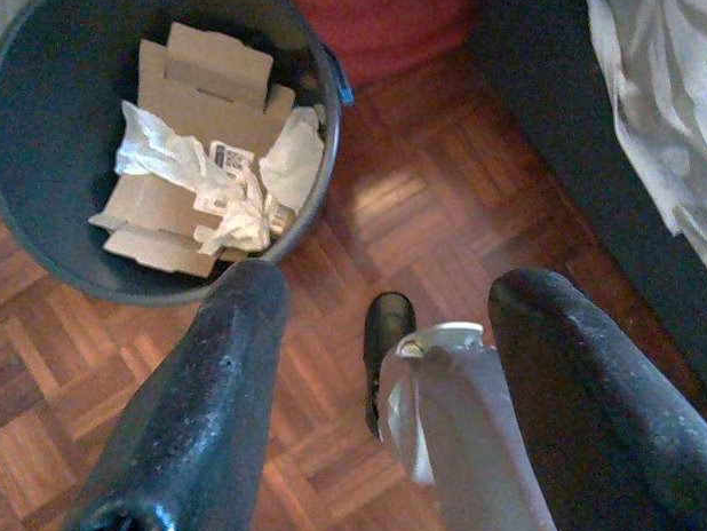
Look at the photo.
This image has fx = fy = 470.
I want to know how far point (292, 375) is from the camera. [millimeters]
approximately 632 millimeters
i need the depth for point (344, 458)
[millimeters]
approximately 624 millimeters
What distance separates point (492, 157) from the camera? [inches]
approximately 25.3 inches
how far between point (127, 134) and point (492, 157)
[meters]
approximately 0.466 meters
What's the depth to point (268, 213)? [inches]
approximately 18.1 inches
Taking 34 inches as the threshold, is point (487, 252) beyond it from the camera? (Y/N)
N
